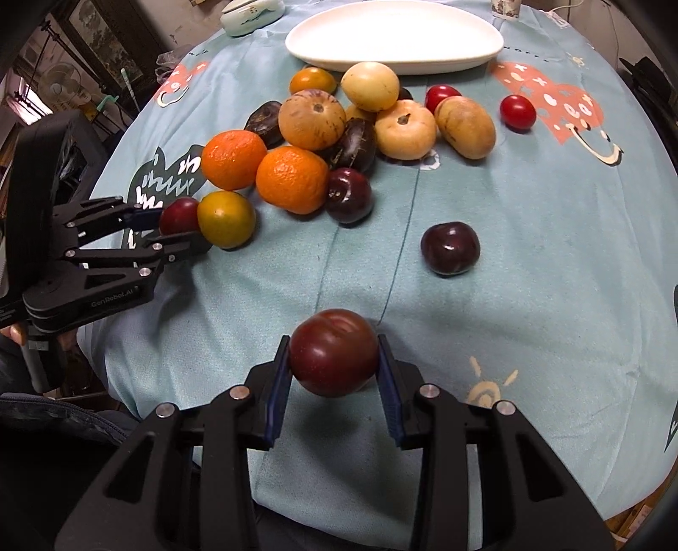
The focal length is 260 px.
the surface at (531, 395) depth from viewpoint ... 105mm
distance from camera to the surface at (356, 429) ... 122mm
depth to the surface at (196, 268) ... 175mm
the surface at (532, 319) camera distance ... 118mm
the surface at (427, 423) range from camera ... 64mm
